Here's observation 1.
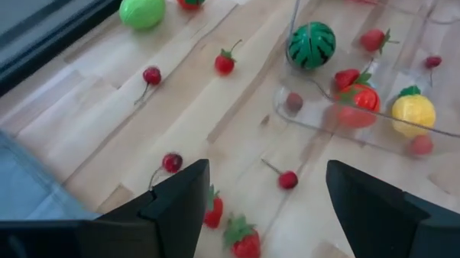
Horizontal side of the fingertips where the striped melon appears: right
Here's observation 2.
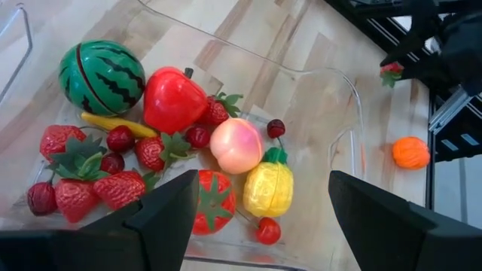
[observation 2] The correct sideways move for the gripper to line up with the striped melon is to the left.
